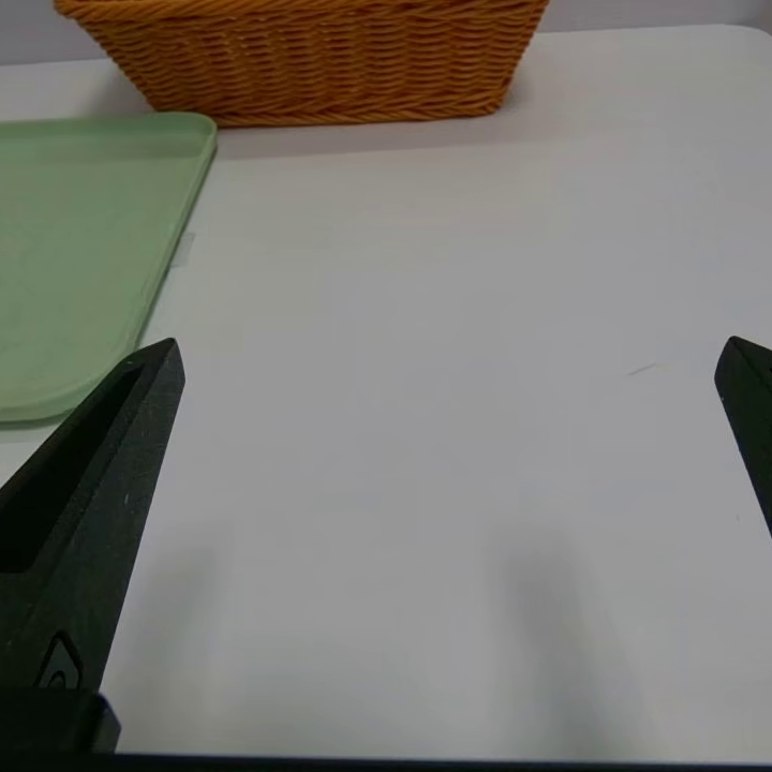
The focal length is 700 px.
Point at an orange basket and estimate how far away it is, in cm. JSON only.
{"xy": [260, 62], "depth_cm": 42.8}
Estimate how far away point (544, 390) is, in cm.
25.7
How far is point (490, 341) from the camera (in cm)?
28.0
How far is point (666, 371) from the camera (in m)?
0.262
